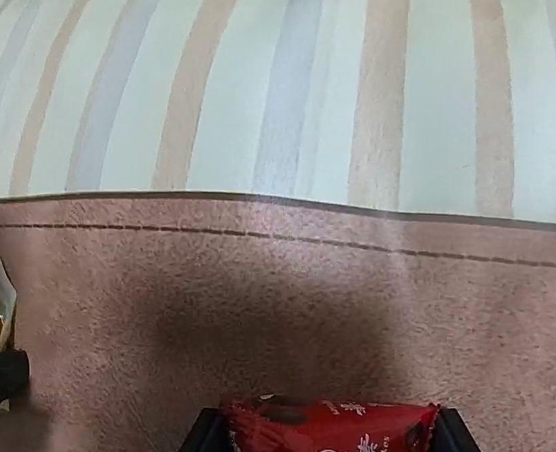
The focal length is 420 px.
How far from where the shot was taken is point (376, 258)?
0.359 feet

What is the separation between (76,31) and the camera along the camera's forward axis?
16.0cm

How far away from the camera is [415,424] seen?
0.086m

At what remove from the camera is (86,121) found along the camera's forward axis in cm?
14.3

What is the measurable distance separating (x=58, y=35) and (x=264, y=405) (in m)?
0.183

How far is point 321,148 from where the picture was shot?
0.397 feet

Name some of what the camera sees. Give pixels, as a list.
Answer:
- striped cloth [331,87]

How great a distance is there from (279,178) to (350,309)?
0.043 metres

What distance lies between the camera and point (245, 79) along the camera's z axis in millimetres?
134

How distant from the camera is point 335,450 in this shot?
0.271 ft

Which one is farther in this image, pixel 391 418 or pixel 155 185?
pixel 155 185

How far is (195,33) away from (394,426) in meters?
0.145

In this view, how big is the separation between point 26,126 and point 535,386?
207mm

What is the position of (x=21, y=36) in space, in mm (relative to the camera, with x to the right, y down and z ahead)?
(-134, -105, 171)

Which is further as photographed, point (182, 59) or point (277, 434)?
point (182, 59)

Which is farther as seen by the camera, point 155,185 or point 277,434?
point 155,185

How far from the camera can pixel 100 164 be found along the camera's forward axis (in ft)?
0.446

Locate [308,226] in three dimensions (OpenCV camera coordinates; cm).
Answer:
(0.8, 0.0, 11.6)
